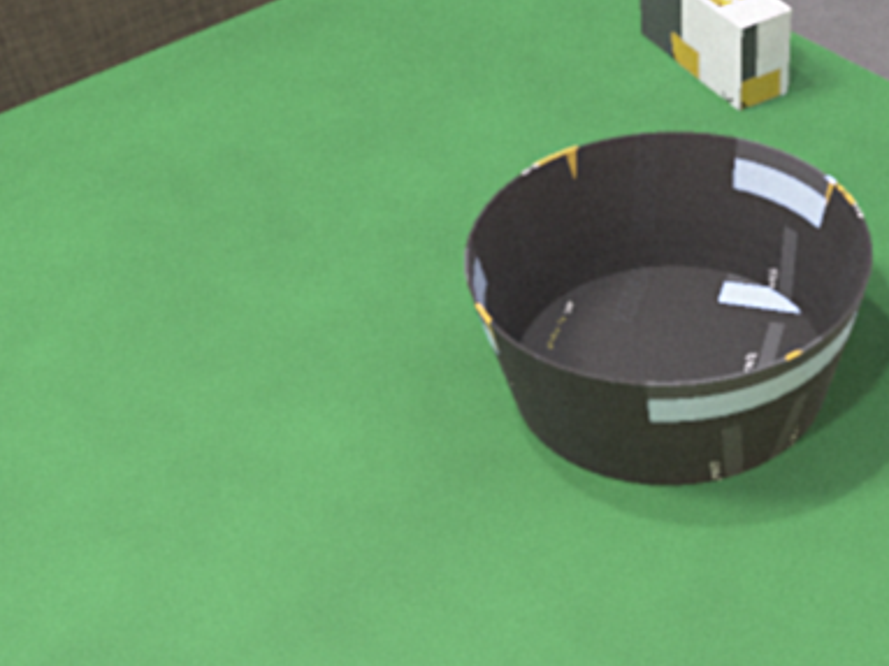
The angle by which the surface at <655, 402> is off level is 79 degrees.
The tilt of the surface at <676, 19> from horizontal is 90 degrees.
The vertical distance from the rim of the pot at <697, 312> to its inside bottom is 5.1 cm.
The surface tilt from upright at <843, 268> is 11 degrees.
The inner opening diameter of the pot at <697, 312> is 12.7 cm.
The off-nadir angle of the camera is 49 degrees.
